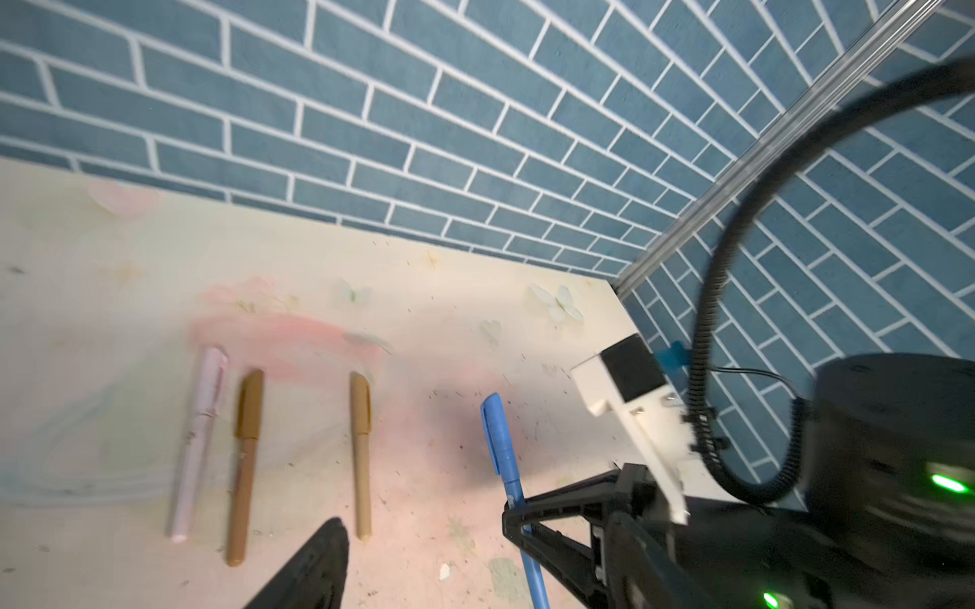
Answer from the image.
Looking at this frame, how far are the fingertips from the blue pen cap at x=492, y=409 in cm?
Approximately 14.4 cm
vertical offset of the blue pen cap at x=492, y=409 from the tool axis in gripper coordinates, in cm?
6.3 cm down
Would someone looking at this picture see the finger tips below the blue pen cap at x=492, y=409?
Yes
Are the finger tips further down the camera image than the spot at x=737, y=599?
No
